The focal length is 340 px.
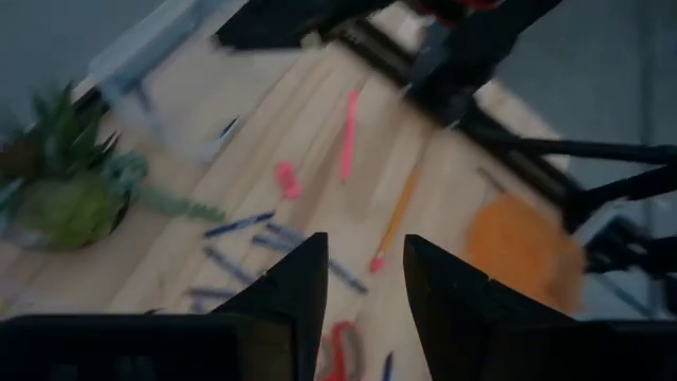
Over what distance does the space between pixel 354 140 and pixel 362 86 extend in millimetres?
106

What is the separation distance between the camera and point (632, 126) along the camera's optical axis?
9.231 ft

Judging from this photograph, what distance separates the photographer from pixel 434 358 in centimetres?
8.4

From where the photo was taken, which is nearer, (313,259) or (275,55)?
(313,259)

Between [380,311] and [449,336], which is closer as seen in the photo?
[449,336]

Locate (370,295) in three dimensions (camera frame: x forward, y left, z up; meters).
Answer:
(0.458, -0.040, -0.137)

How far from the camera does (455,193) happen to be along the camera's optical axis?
1.905ft

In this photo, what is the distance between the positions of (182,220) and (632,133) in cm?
354.4

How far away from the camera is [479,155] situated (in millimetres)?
637

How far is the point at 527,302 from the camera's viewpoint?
0.065 meters

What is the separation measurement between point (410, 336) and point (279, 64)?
1.423 feet

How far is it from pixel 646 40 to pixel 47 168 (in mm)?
4941

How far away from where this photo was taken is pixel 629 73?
310.2 centimetres

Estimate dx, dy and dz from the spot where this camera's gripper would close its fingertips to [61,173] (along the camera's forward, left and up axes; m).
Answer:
(0.175, 0.244, 0.036)

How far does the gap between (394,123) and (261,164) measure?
0.242 m

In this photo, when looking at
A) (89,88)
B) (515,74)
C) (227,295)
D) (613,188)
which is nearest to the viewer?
(89,88)

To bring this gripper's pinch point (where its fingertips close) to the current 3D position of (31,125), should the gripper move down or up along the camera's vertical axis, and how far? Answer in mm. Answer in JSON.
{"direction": "up", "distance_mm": 73}

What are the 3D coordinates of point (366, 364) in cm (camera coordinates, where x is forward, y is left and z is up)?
(42.7, -3.2, -21.4)

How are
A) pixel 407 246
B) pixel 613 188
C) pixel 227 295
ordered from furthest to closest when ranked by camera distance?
pixel 613 188 → pixel 227 295 → pixel 407 246

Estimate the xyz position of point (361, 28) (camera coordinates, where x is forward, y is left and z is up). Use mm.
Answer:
(595, -36, 289)

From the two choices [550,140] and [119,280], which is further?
[550,140]

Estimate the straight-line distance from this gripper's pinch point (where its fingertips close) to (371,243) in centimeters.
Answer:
37.9

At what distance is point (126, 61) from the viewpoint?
14.64 inches

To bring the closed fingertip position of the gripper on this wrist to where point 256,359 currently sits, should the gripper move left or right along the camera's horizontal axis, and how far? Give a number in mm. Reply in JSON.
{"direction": "left", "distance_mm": 20}

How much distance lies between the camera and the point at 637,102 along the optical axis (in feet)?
9.801

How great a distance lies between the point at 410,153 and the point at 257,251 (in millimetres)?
298

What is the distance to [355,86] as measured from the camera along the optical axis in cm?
56.4
